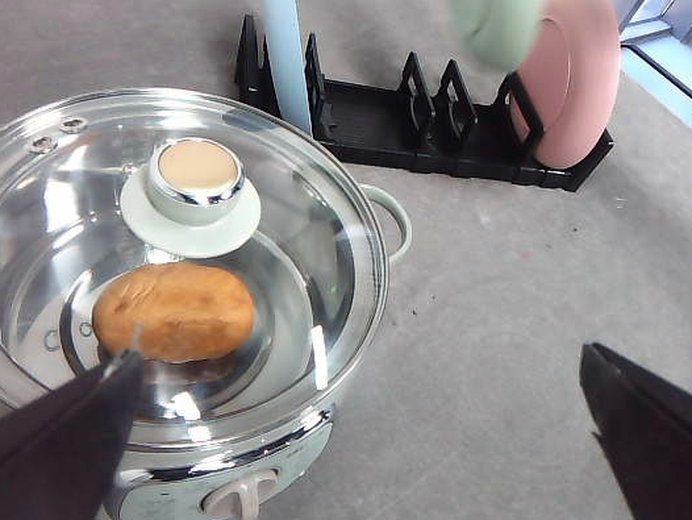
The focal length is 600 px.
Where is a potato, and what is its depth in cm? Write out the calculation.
Position in the image: (174, 312)
Endpoints: (92, 312), (255, 312)
Apparent size = 255 - 92 = 163 px
Real size ≈ 9.5 cm
Depth = focal length · real size / apparent size = 600 · 9.5 / 163 = 35.0 cm
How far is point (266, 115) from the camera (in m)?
0.43
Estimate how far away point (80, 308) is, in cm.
40.7
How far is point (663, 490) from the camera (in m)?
0.09
